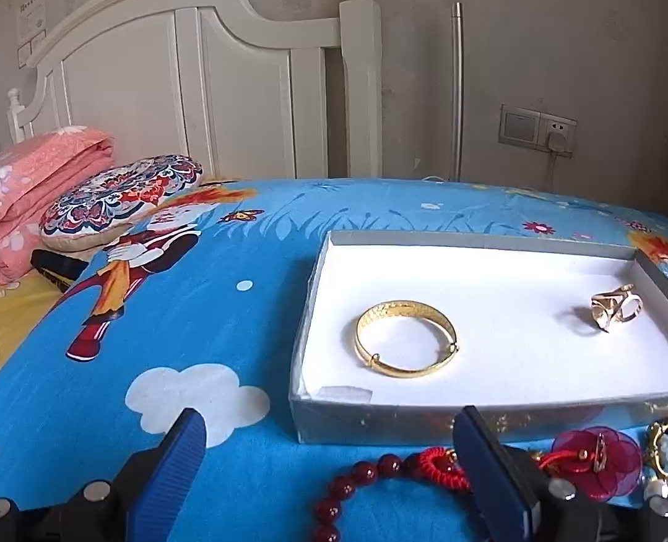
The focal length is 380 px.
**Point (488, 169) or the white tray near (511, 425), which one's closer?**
Should be the white tray near (511, 425).

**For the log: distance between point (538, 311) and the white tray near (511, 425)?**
Roughly 124 millimetres.

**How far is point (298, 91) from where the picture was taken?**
Maybe 812 millimetres.

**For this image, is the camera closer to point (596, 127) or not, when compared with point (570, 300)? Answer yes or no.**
No

